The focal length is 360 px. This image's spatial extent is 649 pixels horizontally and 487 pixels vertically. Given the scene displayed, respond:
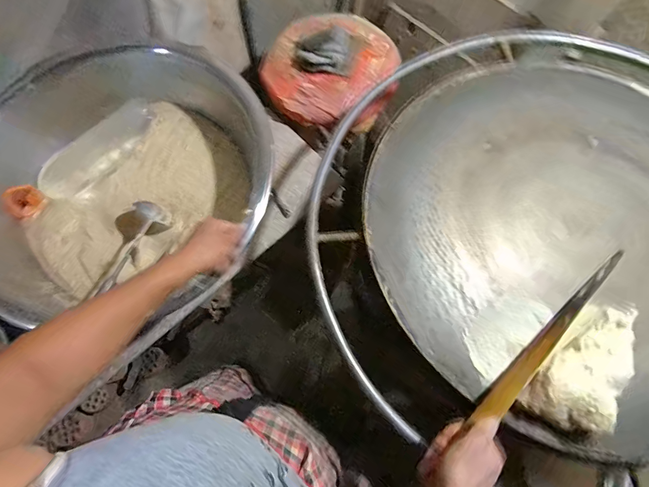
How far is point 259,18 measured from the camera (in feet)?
3.270

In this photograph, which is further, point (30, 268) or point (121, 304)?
point (30, 268)

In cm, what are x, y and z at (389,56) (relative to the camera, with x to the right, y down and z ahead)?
(15.1, -44.5, 88.7)

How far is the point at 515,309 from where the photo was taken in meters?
0.551

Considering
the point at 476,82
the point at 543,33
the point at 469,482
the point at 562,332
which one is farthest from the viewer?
the point at 543,33

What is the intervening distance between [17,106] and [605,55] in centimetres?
118.2

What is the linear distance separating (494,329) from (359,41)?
689 millimetres

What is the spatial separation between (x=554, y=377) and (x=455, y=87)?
0.499m

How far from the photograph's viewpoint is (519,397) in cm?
50.1

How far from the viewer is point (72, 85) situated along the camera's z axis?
71.9cm

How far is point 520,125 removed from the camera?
0.667m

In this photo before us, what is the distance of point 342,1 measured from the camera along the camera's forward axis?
1.145 m

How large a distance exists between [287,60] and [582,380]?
80.8 cm

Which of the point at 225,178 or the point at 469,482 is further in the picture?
the point at 225,178

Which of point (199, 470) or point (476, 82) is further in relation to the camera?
point (476, 82)

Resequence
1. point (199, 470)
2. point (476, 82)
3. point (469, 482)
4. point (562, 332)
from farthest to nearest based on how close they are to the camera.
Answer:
point (476, 82) → point (562, 332) → point (469, 482) → point (199, 470)

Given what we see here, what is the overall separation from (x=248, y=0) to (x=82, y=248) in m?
0.744

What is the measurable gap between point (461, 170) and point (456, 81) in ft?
0.646

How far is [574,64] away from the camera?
0.747 meters

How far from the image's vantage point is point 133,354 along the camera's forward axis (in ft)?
2.270

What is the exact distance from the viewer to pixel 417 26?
1.151m

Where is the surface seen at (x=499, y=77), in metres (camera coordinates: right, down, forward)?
(0.319, -0.307, 0.711)

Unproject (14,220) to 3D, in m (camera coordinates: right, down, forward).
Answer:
(-0.671, -0.050, 0.725)
